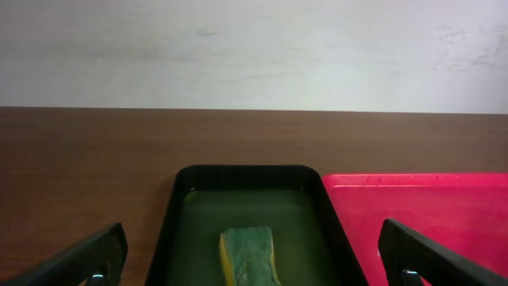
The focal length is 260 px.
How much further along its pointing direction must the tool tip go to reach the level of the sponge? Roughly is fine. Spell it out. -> eleven centimetres
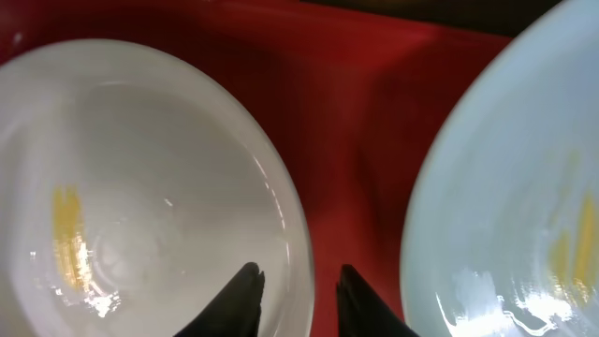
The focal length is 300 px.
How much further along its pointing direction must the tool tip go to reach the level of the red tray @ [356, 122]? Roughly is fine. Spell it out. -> five centimetres
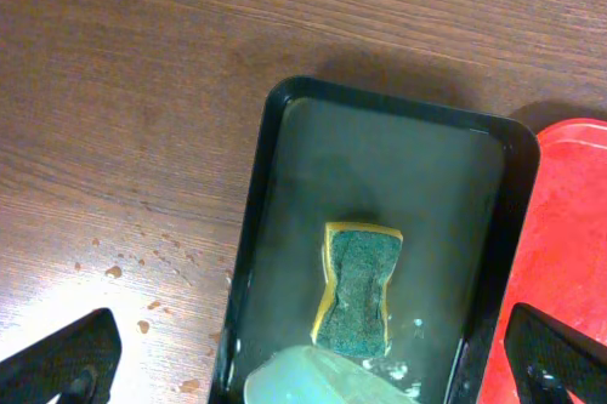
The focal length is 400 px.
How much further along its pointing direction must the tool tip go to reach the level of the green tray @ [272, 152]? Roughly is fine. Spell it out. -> twenty-two centimetres
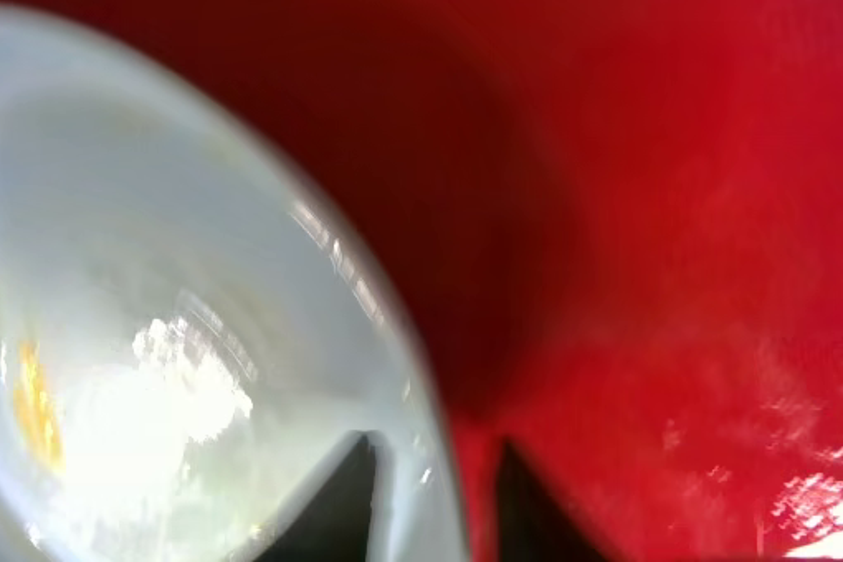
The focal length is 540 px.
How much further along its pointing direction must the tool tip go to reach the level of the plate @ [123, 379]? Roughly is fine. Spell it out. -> three centimetres
